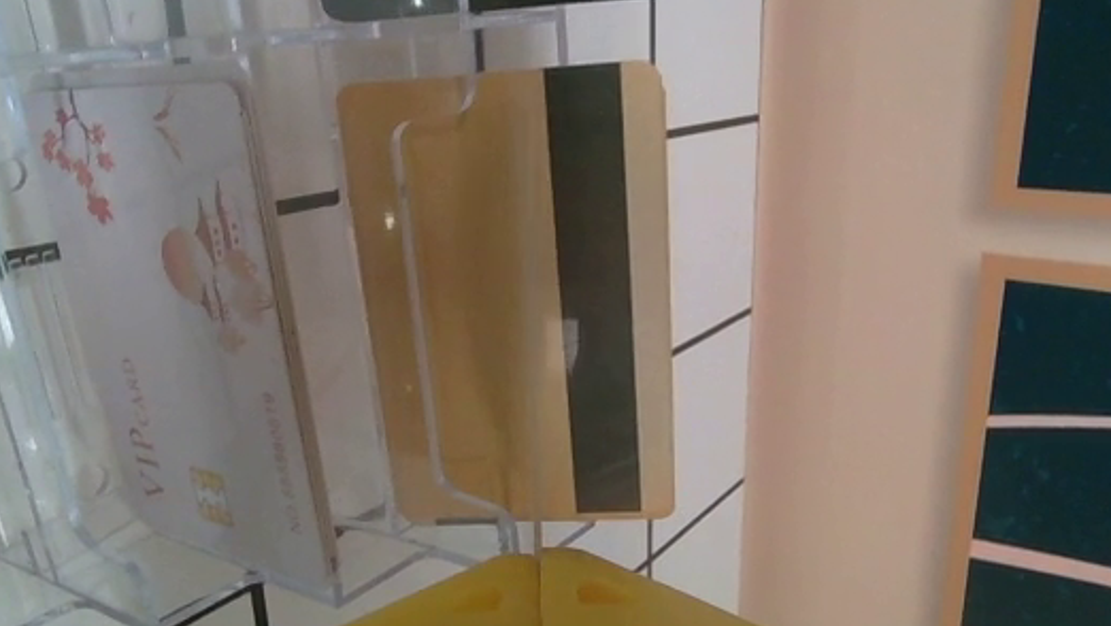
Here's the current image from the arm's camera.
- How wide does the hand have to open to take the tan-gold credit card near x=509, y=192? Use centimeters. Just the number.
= 5.3
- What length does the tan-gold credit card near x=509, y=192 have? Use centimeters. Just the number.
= 7.9
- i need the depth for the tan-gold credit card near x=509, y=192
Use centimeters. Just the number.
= 13.6
